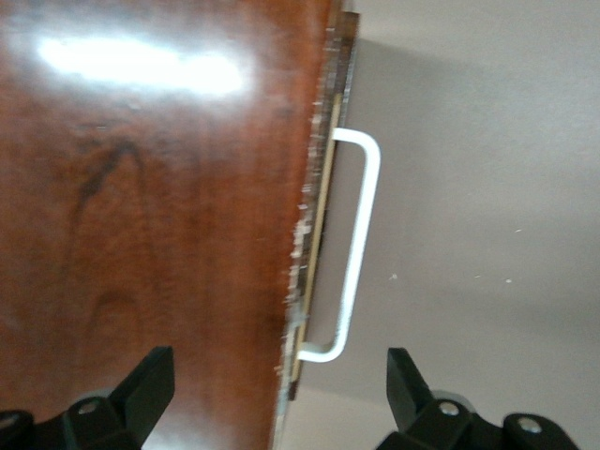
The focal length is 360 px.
Should you shift left or right to be lined up with the white loop handle at (311, 352)?
A) right B) left
A)
After going 10 inches forward, am I still short of the white loop handle at (311, 352)?
A) Yes B) No
B)
